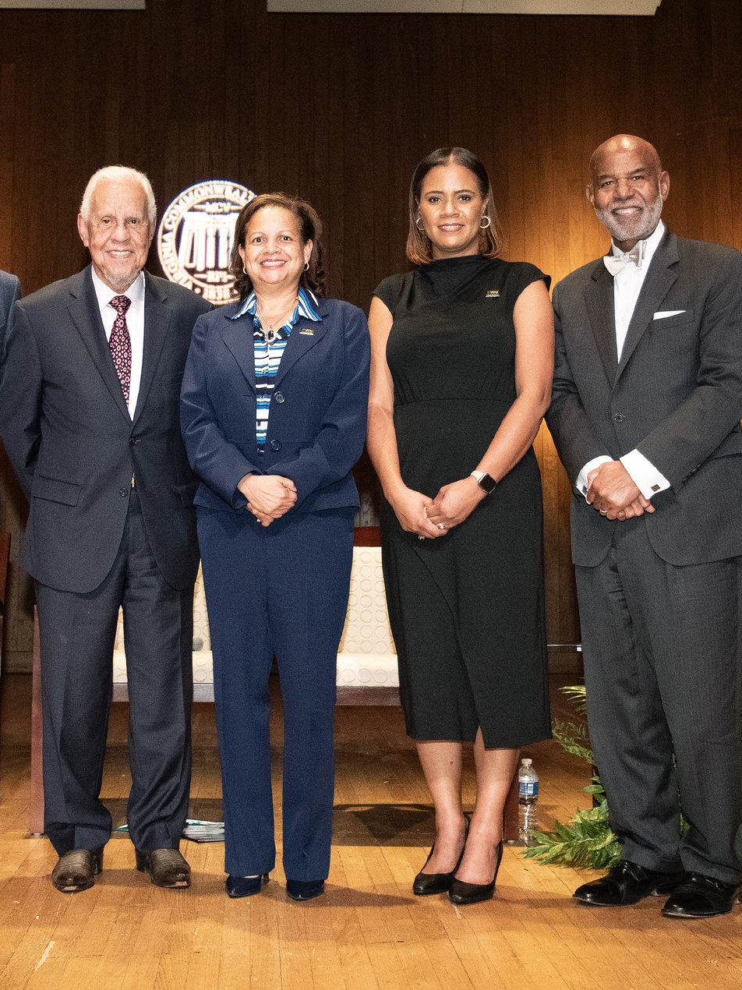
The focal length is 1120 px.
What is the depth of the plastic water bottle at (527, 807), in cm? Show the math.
Edges: (527, 757), (527, 847)
True span ≈ 27.4 cm
Span in the image = 847 - 757 = 90 px
Depth = focal length × true span / span in the image = 1120 × 27.4 / 90 = 341.0 cm
